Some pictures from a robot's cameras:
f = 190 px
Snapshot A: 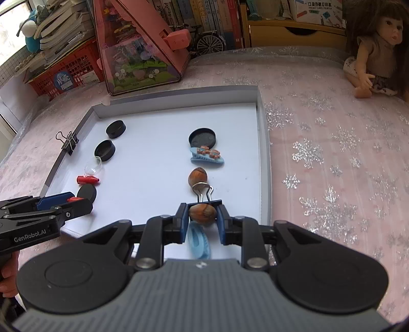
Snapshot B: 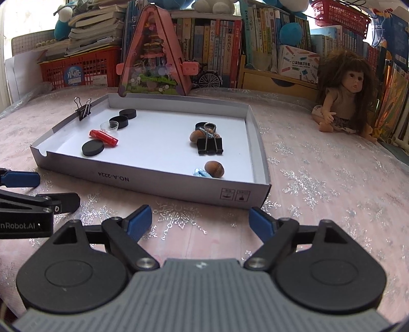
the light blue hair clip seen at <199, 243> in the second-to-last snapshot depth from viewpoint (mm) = 154
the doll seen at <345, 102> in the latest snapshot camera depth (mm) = 383
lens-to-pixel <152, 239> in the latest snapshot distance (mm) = 147
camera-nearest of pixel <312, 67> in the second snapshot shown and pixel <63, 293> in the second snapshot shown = pixel <63, 293> in the second snapshot shown
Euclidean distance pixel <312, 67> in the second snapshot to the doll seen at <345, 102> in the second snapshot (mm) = 152
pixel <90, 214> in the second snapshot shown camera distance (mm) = 158
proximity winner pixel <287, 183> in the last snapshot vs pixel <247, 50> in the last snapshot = pixel <287, 183> in the last snapshot
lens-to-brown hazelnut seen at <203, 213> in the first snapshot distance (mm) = 148
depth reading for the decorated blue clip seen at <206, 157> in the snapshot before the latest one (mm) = 211
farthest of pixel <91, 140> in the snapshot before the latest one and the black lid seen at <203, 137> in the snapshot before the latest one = pixel <91, 140> in the snapshot before the latest one
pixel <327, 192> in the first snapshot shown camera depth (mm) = 171
